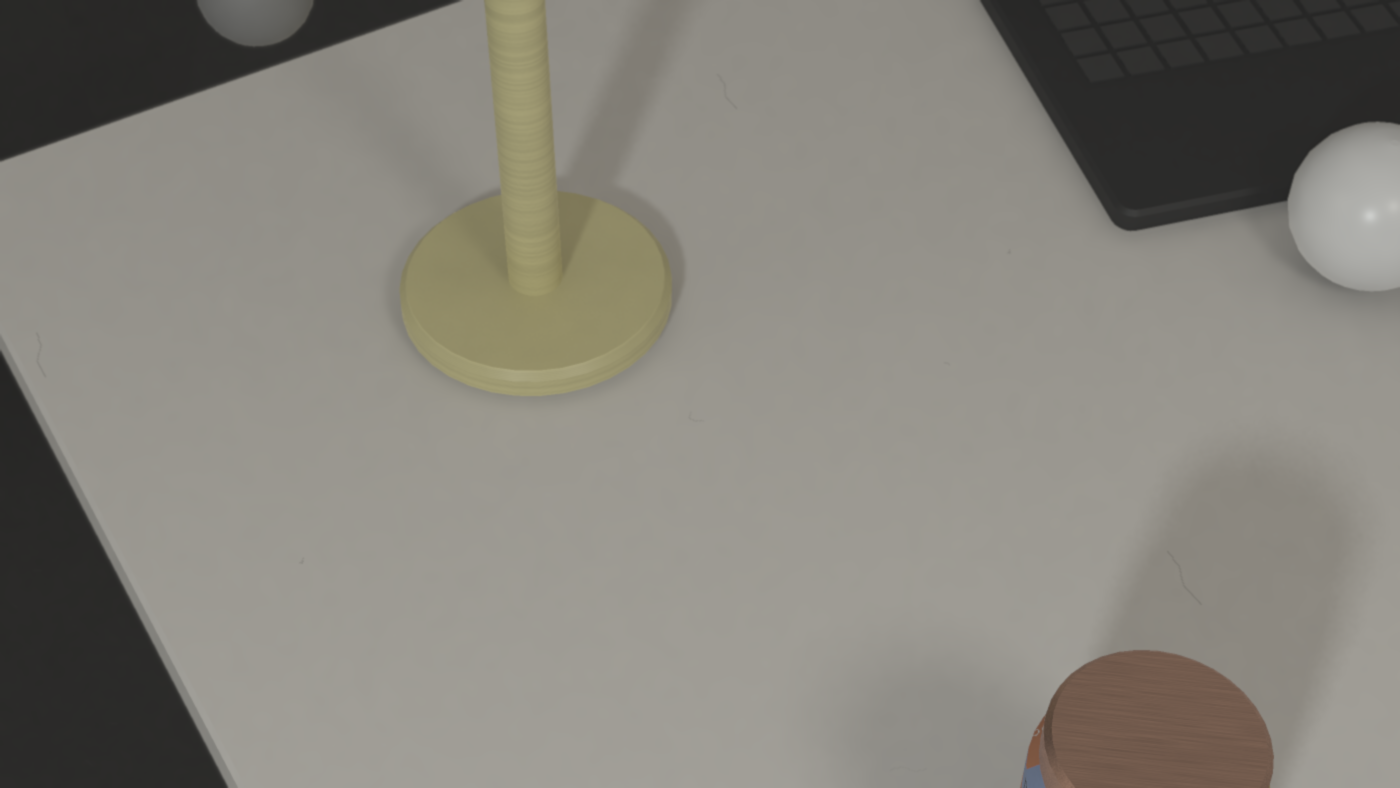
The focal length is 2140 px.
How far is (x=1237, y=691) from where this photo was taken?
602 mm

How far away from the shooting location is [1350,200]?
0.824 m

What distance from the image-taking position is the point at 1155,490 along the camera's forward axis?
0.796 metres

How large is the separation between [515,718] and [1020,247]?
302 mm

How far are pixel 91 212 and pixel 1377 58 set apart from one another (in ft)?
1.842

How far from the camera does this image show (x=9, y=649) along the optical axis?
161.3cm

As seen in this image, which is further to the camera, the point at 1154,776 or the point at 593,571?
the point at 593,571

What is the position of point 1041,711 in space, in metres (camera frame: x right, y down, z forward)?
(0.116, 0.108, 0.730)

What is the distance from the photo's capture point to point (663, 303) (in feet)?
2.769

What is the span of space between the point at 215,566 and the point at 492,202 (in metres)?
0.199

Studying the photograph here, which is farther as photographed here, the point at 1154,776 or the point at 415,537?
the point at 415,537

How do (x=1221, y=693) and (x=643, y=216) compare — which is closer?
(x=1221, y=693)

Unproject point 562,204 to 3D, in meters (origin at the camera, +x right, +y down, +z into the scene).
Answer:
(-0.056, -0.078, 0.880)

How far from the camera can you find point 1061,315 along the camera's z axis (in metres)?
0.858

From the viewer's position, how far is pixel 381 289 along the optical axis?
2.843 feet

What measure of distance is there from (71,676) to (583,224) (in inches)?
34.75

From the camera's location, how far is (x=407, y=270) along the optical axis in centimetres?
85.4
